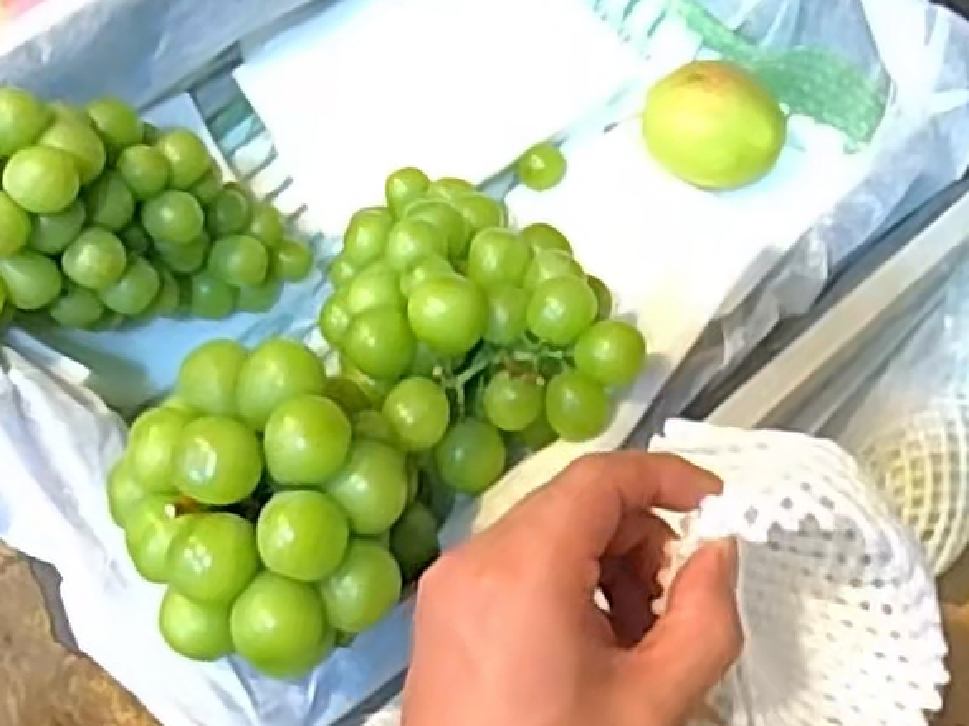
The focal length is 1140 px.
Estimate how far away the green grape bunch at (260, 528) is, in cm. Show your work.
Edges: (279, 338), (279, 678)
Physical size ≈ 12.3 cm
Size in the image = 678 - 338 = 340 px
Depth = focal length × physical size / size in the image = 1140 × 12.3 / 340 = 41.2 cm
